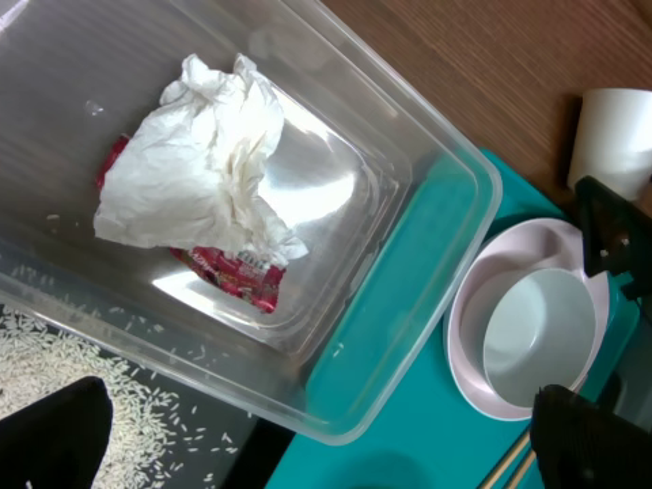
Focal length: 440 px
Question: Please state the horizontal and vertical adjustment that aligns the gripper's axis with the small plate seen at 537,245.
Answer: 0.193 m to the right, then 0.102 m down

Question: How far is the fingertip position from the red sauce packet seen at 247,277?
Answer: 0.193 m

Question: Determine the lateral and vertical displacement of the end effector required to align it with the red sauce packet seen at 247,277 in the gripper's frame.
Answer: 0.048 m to the left, then 0.070 m down

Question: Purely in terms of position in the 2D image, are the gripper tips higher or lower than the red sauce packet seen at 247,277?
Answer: lower

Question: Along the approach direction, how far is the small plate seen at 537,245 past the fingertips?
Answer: 0.287 m

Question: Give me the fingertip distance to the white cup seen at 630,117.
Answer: 0.376 m

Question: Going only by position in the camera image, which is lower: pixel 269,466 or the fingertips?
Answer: pixel 269,466

